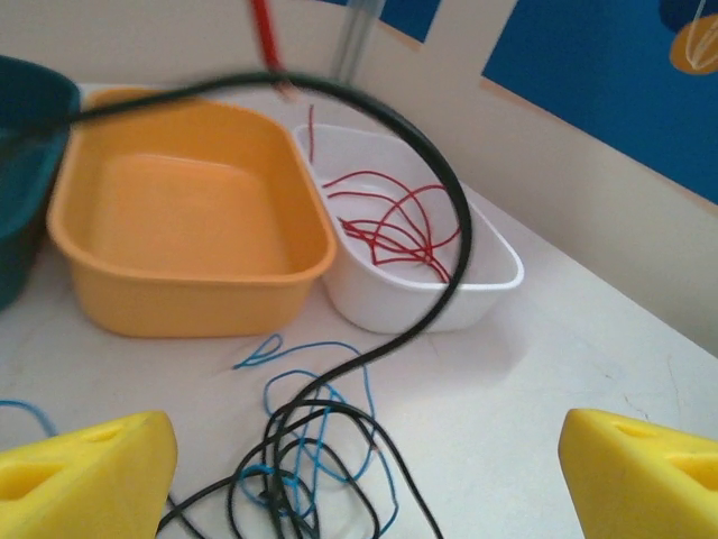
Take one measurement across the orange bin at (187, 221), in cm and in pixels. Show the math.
True size ≈ 16.9 cm
Opposite edges: (64, 252), (317, 195)
Size in the image = √((317 − 64)² + (252 − 195)²) = 259 px
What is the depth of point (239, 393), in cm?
26.0
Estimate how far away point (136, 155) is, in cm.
39.8
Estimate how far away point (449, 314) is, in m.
0.33
